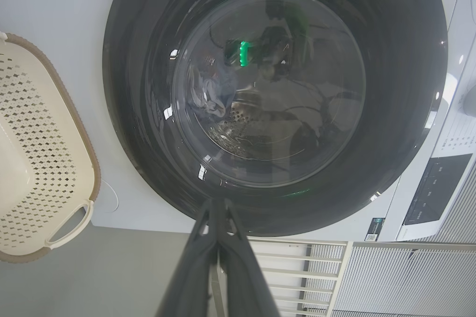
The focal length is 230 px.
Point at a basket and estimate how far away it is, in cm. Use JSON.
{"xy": [12, 179], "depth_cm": 42.2}
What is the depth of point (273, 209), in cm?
41.1
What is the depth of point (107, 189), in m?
0.512
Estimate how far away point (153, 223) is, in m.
0.543
